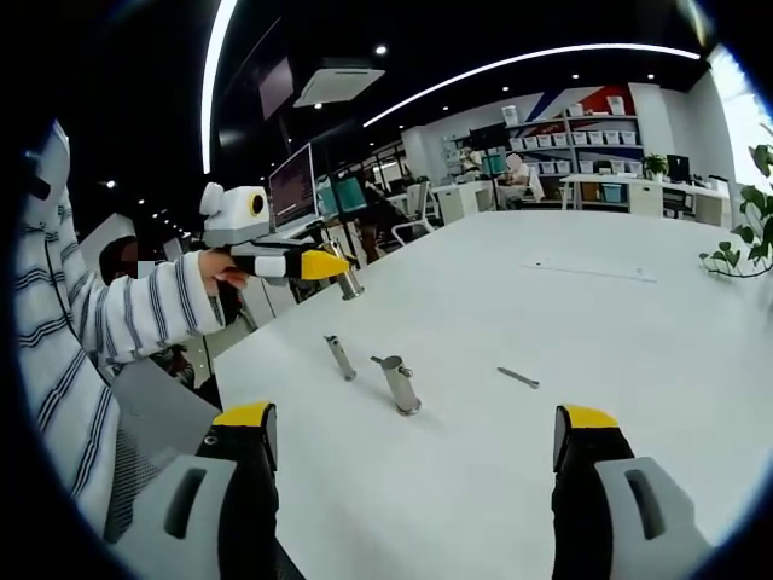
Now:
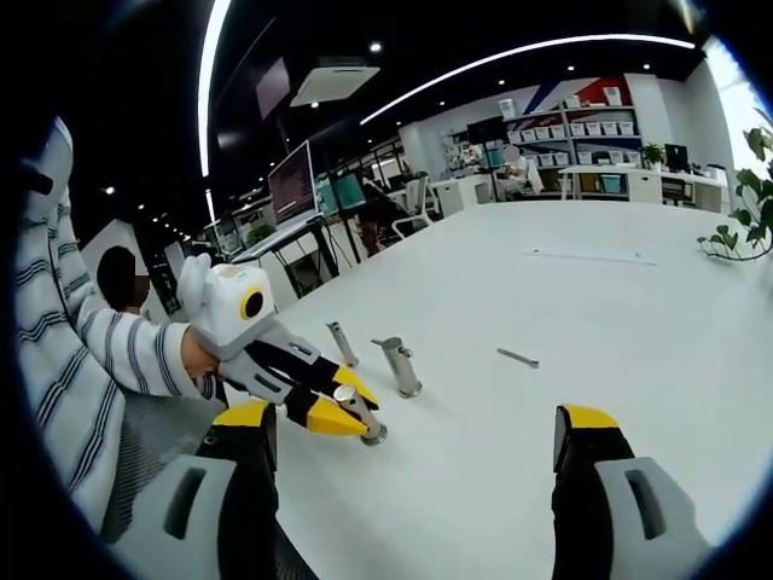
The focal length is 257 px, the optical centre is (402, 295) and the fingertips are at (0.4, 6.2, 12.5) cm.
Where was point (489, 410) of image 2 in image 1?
[488, 429]
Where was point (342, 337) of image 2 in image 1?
[340, 351]
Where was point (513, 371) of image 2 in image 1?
[512, 391]
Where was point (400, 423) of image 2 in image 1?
[398, 439]
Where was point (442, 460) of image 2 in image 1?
[439, 478]
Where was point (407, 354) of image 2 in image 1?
[407, 374]
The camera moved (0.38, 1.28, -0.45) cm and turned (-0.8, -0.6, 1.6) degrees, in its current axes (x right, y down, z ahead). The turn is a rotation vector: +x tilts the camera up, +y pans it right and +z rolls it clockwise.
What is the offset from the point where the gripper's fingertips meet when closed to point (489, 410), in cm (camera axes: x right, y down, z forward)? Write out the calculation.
Same point in image 1: (488, 429)
Lens distortion: too large to triangulate
Depth by eye ≈ 20.0 cm
Right of the camera ≈ 7.6 cm
Down from the camera ≈ 10.0 cm
Offset = (right, down, depth) − fingertips = (7.6, 10.0, 20.0) − (0.4, 6.2, 12.5) = (7.2, 3.8, 7.5) cm
Between the fingers? no
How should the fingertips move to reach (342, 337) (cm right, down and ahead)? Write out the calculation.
Same point in image 1: (340, 351)
Lens distortion: small
Without the rotation = (340, 351) rotated by (0.8, 0.6, -1.6) degrees = (345, 349)
Shift in y = 349 − 337 = 12 px
Pixels from centre = 349 − 295 = 54 px
Depth = (focal length × move down − pixels from centre × move ahead) / shift = (257 × 1.28 − 54 × (-0.45)) / 12 = (328.96 − (-24.3)) / 12 = 353.26 / 12 = 29.4 cm
Right of the camera ≈ -7.1 cm
Down from the camera ≈ 4.9 cm
Offset = (right, down, depth) − fingertips = (-7.1, 4.9, 29.4) − (0.4, 6.2, 12.5) = (-7.5, -1.3, 16.9) cm
Between the fingers? no
